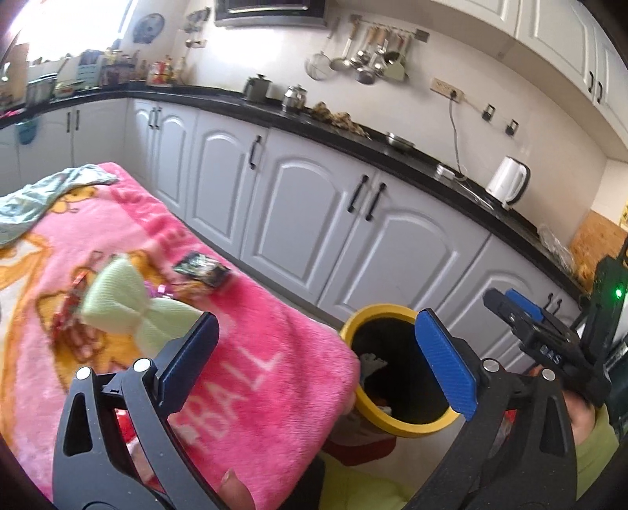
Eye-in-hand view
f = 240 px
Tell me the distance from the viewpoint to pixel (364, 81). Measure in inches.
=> approximately 40.0 inches
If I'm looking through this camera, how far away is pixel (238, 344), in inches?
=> approximately 9.9 inches
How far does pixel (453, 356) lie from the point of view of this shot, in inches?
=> approximately 3.0 inches
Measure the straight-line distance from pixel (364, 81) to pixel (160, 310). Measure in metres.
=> approximately 1.312 metres
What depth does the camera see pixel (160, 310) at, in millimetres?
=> approximately 195 millimetres
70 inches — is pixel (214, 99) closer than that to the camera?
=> yes
